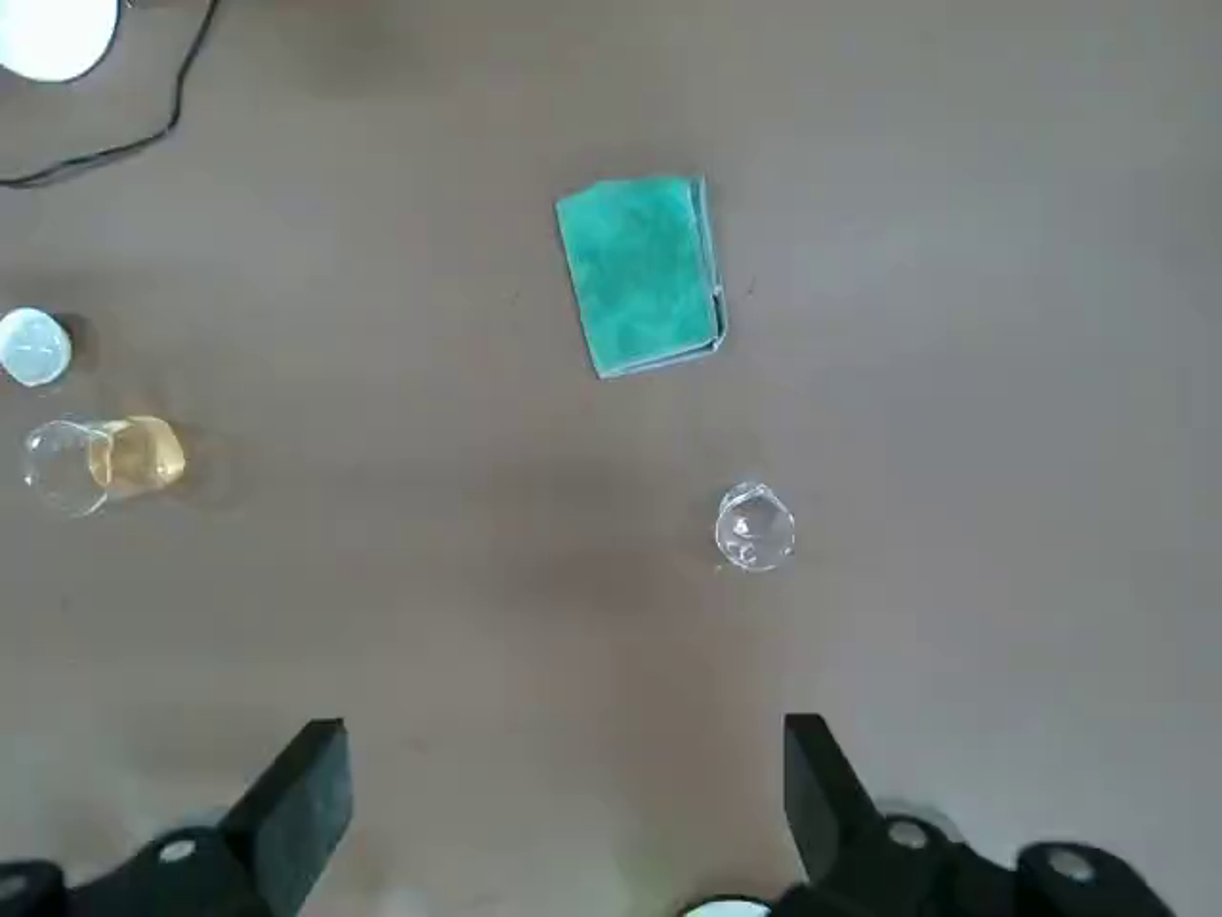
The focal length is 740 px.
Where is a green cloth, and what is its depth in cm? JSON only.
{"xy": [638, 239], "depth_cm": 58.6}
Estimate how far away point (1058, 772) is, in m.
0.628
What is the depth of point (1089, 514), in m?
0.592
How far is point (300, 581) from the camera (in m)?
0.692
